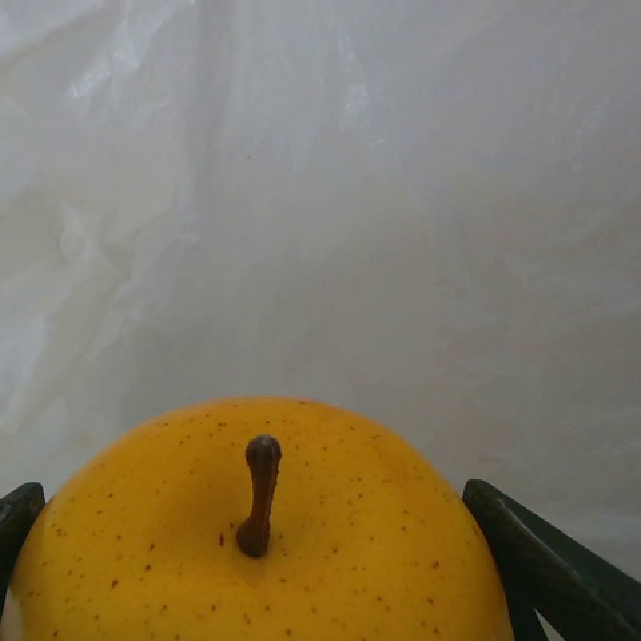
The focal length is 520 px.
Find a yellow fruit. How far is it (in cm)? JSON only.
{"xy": [377, 554], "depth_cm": 6.6}
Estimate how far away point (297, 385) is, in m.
0.212
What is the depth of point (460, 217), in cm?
17.4
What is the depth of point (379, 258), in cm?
19.7
